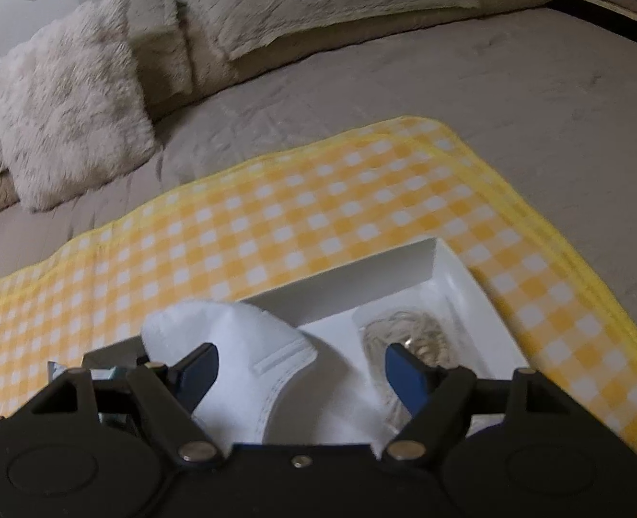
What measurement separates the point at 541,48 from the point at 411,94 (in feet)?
1.366

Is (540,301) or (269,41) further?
(269,41)

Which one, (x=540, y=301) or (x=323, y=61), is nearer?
(x=540, y=301)

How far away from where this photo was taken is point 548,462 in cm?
4.6

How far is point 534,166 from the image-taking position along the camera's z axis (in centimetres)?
36.5

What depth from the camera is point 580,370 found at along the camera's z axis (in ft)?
0.693

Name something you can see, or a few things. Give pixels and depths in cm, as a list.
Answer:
- yellow checked cloth (297, 216): 38.7 cm
- bed (465, 86): 51.3 cm
- fluffy cushion (67, 100): 46.9 cm

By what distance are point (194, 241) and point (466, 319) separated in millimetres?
296

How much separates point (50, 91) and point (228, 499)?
707 millimetres

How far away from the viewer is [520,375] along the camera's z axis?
0.266ft

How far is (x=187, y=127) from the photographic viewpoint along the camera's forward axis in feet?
2.035

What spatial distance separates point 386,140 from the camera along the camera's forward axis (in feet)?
1.456

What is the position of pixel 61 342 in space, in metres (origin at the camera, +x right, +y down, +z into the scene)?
(-0.307, 0.101, 0.338)

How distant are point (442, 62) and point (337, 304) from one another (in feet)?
1.841

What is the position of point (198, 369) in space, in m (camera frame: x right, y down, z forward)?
(-0.040, 0.037, 0.111)

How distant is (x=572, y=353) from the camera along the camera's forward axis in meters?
0.223

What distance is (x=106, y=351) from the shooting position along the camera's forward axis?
0.262m

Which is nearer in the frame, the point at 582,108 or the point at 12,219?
the point at 582,108
